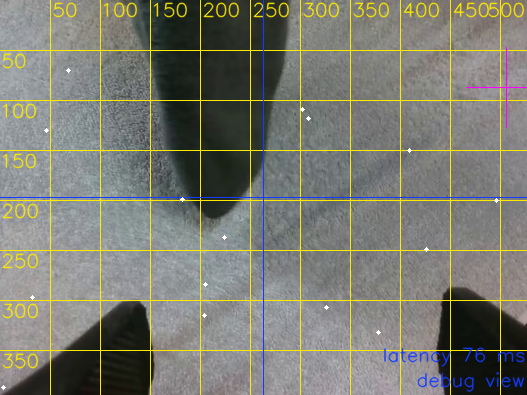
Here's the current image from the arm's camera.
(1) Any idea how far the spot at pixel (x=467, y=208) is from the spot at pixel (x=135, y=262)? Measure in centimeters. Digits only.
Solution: 24.6
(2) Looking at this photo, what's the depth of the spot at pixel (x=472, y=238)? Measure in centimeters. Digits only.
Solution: 37.5
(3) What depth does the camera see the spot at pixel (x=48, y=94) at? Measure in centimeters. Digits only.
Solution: 37.3
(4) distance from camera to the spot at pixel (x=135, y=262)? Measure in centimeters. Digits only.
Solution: 34.0
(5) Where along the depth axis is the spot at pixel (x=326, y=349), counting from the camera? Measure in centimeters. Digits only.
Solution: 33.7
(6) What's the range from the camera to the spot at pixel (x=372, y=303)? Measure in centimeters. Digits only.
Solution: 35.1
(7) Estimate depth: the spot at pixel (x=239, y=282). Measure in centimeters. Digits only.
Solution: 34.4
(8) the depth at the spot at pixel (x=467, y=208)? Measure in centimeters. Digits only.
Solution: 38.2
